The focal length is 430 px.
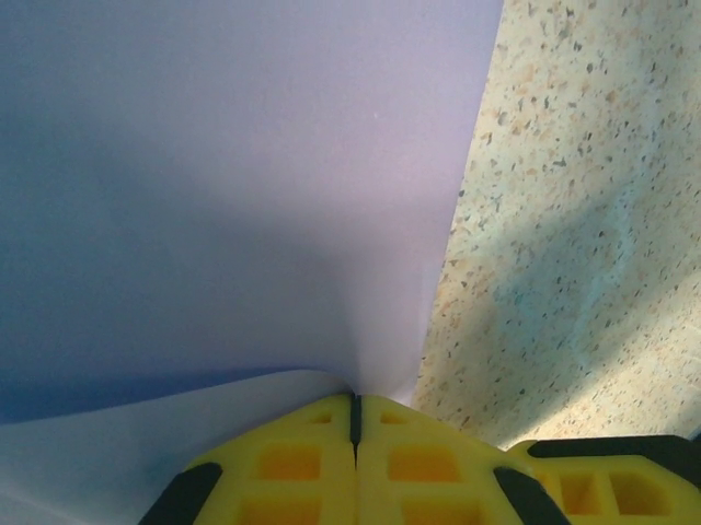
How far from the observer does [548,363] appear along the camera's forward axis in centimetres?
14.5

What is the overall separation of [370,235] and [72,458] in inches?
2.46

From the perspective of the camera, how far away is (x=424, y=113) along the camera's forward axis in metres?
0.081

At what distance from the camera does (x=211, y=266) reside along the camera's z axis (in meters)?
0.069

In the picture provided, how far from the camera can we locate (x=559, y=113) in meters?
0.102

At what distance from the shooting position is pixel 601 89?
0.350 feet

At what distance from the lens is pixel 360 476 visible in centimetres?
6.0

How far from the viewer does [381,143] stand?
78 millimetres

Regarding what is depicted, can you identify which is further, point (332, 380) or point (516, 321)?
point (516, 321)

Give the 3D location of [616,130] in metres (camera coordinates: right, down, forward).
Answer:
(0.073, -0.036, 0.117)

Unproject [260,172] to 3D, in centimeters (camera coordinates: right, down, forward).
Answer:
(-1.4, -1.4, 6.8)

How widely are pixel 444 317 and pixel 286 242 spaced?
0.050 m

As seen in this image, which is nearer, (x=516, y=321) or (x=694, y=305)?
(x=516, y=321)

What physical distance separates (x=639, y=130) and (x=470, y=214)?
67 mm

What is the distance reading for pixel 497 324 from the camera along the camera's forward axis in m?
0.120

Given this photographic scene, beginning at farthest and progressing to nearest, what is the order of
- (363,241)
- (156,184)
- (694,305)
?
(694,305) > (363,241) > (156,184)

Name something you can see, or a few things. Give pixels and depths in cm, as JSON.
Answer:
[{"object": "paper", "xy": [219, 165], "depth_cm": 6.4}]

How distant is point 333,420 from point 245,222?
0.039 meters
